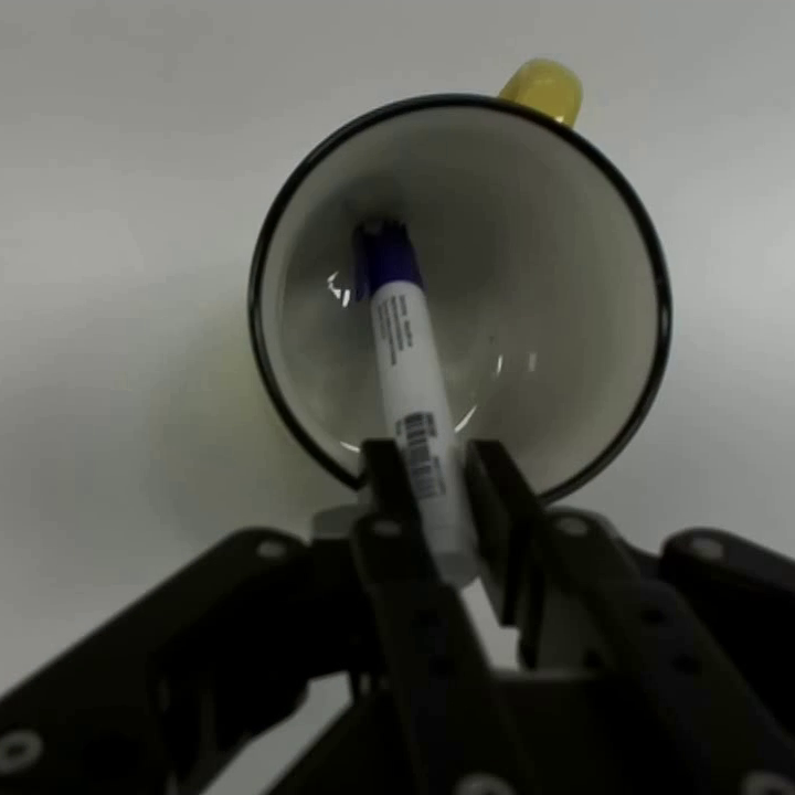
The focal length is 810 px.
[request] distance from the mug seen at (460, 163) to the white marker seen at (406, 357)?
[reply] 5.3 centimetres
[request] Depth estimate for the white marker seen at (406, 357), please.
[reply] 18.8 centimetres
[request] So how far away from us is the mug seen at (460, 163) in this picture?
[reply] 20.2 centimetres
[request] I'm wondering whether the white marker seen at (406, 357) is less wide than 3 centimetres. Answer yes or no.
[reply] yes
